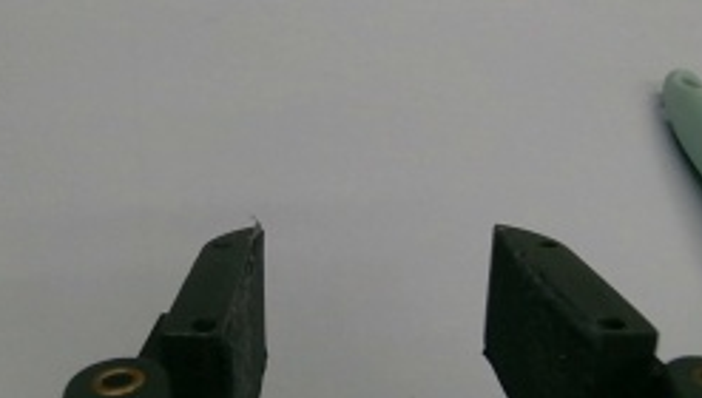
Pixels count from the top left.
The range from the camera to the surface at (123, 223) is 20 cm.
The camera sees the surface at (331, 208) at a depth of 22 cm.
The surface at (356, 325) has a depth from the camera of 19 cm.
Comparing the surface at (473, 297) and the surface at (214, 52), the smaller distance from the camera belongs to the surface at (473, 297).
The camera is separated from the surface at (72, 129) by 23 cm.
